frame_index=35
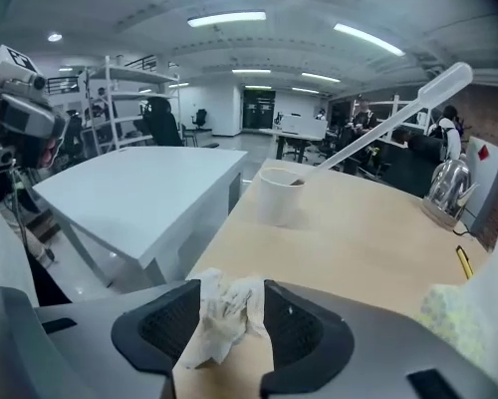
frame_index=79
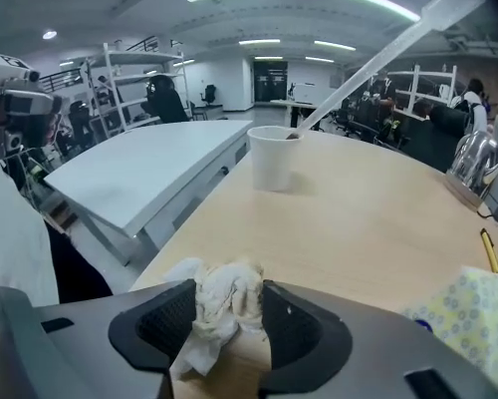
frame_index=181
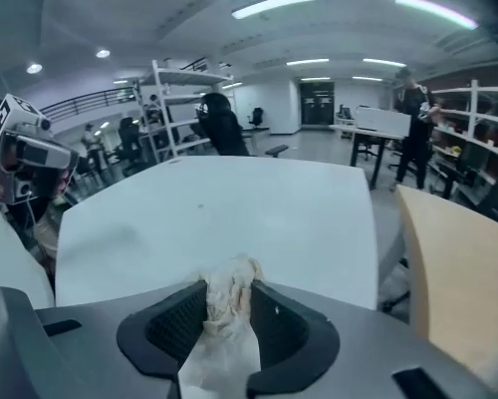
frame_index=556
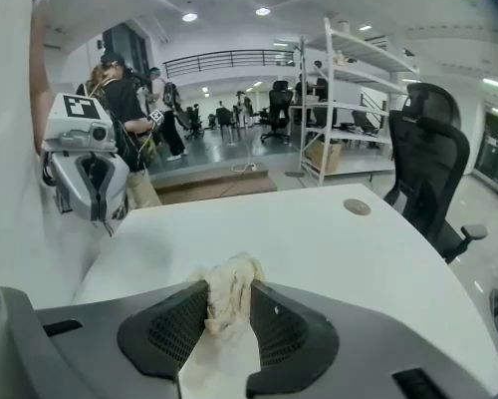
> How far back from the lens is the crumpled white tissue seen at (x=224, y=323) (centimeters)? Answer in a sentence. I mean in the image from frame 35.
It's 10.1 centimeters away.
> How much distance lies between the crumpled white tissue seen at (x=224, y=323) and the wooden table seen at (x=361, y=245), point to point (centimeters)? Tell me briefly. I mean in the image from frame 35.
Looks like 22.0 centimeters.
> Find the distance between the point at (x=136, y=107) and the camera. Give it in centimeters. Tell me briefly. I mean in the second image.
About 266.8 centimeters.
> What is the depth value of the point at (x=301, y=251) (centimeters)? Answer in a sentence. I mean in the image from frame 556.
It's 20.7 centimeters away.
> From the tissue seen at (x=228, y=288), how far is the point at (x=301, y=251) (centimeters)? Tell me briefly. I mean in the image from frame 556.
About 14.1 centimeters.
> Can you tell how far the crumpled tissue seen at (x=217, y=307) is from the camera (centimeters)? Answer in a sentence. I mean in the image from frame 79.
That's 8.8 centimeters.
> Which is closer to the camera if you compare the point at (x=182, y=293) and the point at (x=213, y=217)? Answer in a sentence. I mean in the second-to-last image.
The point at (x=182, y=293) is nearer.
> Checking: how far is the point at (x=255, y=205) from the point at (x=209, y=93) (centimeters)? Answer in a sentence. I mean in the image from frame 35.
It's about 683.7 centimeters.
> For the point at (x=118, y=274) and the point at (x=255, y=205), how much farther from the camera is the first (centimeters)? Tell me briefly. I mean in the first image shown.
Close to 50.3 centimeters.
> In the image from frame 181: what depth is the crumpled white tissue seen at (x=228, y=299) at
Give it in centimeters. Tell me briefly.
9.3 centimeters, roughly.
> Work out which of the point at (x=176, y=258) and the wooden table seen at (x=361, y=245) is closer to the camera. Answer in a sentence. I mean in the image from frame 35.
The wooden table seen at (x=361, y=245) is closer to the camera.
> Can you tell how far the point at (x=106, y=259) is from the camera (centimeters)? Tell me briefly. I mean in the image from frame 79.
Looks like 85.2 centimeters.
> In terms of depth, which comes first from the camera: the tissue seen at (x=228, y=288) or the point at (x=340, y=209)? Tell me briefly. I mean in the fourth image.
The tissue seen at (x=228, y=288), by the look of it.
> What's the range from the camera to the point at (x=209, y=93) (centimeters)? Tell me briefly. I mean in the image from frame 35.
532.9 centimeters or so.
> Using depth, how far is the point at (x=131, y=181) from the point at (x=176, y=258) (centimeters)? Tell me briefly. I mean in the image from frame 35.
Roughly 25.1 centimeters.
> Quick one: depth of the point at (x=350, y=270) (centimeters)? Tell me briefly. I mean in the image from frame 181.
Somewhere near 13.0 centimeters.
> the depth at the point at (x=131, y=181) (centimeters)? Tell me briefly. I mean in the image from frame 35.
32.3 centimeters or so.
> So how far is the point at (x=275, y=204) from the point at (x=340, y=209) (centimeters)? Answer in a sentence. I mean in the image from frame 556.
I get 13.1 centimeters.
